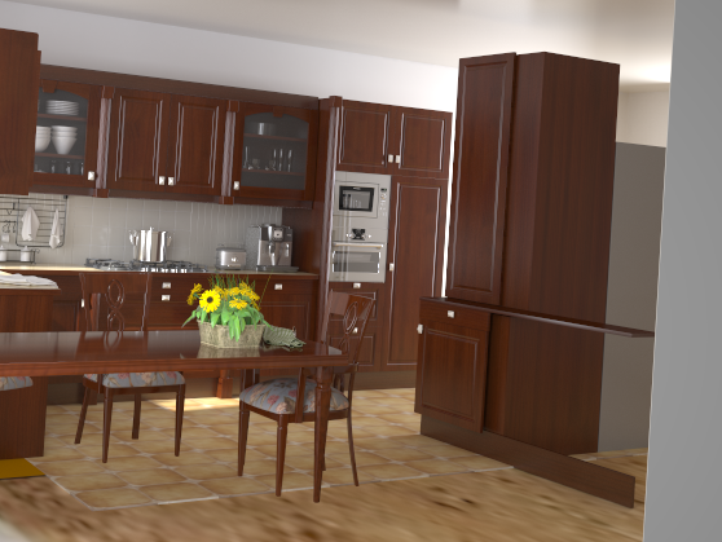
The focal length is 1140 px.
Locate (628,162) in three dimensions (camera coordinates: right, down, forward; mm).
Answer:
(1518, -617, 6423)

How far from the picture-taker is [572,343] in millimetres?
6295

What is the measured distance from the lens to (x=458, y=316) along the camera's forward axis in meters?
6.32

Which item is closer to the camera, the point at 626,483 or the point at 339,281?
the point at 626,483

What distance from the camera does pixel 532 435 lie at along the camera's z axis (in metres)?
6.19

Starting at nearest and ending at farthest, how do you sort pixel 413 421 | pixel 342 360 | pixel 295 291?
pixel 342 360
pixel 413 421
pixel 295 291

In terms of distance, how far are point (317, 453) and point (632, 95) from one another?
6.68 metres

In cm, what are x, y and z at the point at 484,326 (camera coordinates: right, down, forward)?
(66, 30, 613)

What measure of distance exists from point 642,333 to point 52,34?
4.26 metres

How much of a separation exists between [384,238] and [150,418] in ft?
7.33

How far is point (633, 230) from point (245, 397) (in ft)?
9.44

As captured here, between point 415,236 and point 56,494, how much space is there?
384 cm

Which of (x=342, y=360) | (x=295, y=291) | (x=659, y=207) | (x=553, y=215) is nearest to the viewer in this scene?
(x=342, y=360)

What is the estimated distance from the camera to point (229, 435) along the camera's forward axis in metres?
6.38

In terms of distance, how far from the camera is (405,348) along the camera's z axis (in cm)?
828

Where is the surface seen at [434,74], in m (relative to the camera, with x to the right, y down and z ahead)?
(0.58, -1.55, 8.93)

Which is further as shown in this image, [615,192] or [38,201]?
[38,201]

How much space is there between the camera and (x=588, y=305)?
6338 millimetres

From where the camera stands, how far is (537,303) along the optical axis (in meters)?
6.14

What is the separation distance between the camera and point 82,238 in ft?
24.7

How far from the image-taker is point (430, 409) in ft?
21.4

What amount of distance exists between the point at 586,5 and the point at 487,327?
1800 millimetres

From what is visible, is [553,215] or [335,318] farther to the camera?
[335,318]
